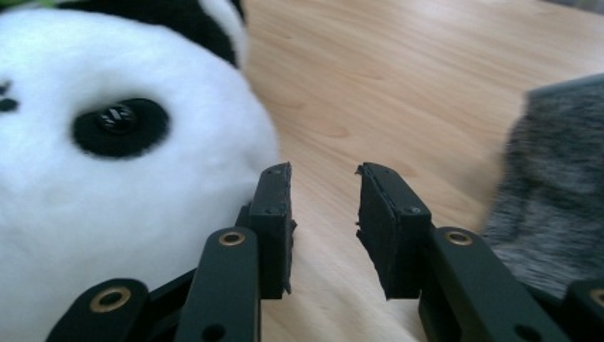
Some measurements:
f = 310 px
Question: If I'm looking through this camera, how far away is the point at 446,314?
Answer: 6.7 cm

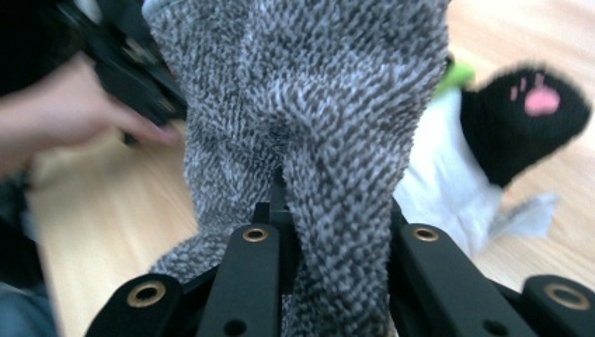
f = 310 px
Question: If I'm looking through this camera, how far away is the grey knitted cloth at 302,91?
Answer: 7.5 cm

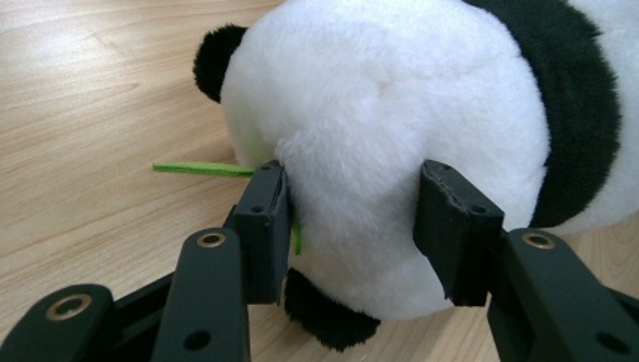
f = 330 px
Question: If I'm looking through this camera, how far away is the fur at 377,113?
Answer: 10.5 cm

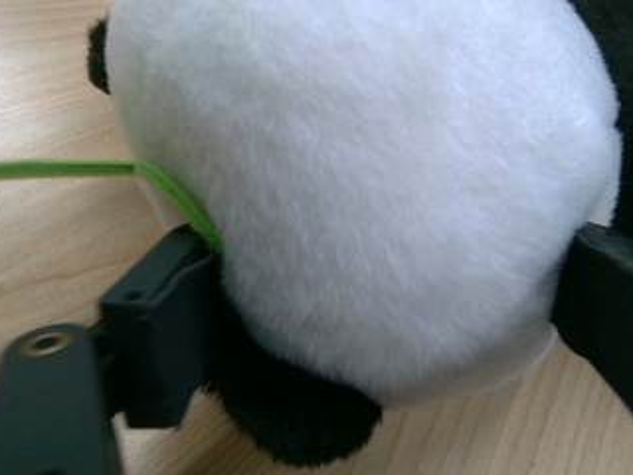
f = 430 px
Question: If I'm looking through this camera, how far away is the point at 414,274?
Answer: 7.5 cm

